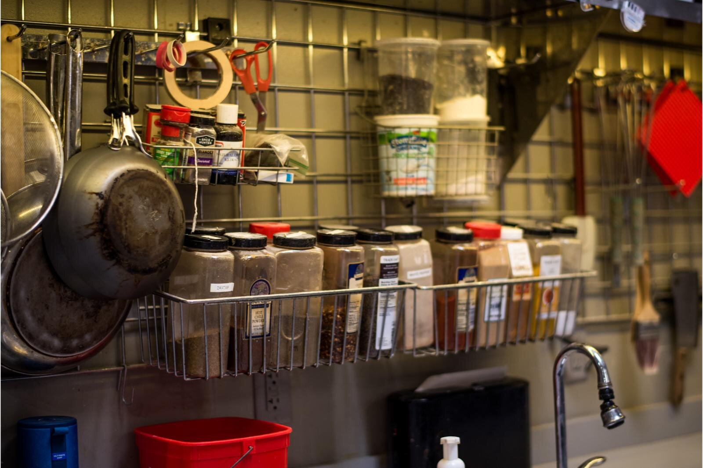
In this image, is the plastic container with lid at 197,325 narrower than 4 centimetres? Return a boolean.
False
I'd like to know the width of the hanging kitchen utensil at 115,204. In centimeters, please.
Around 18 centimetres
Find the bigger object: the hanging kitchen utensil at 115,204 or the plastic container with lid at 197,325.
The hanging kitchen utensil
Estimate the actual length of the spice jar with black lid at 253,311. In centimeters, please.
Around 21 centimetres
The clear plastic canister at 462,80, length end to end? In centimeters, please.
Around 15 centimetres
